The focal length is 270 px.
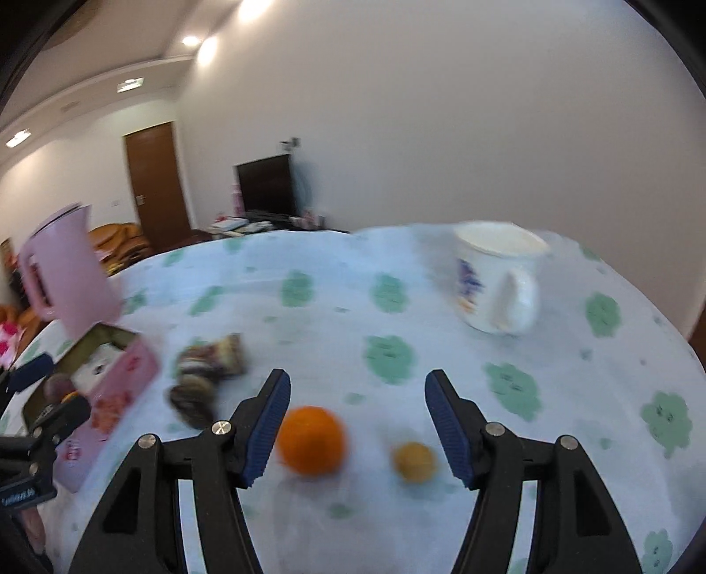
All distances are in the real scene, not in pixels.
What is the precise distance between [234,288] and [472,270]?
31.5 centimetres

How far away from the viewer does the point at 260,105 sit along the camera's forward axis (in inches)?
63.19

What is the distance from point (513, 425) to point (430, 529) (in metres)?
0.100

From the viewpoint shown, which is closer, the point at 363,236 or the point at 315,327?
the point at 315,327

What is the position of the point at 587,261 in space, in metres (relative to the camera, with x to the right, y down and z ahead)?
(0.316, -0.059, 0.267)

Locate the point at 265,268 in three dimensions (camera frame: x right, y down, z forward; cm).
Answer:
(-13.2, -5.2, 37.5)

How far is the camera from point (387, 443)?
0.170 meters

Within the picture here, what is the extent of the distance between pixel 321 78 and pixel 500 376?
5.777 feet

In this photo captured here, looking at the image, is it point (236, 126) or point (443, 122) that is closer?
point (443, 122)

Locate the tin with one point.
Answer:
(115,389)

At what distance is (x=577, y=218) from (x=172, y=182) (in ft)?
15.502

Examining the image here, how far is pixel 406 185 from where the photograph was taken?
4.115ft

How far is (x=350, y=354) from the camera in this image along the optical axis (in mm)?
252

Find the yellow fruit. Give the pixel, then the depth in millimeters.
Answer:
(415, 462), 137 millimeters

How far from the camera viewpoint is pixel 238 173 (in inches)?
75.99

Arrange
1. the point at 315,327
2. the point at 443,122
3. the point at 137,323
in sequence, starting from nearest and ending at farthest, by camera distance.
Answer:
the point at 315,327, the point at 137,323, the point at 443,122

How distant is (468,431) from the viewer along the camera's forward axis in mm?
71

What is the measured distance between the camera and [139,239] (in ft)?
8.458

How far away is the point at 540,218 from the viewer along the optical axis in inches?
35.41
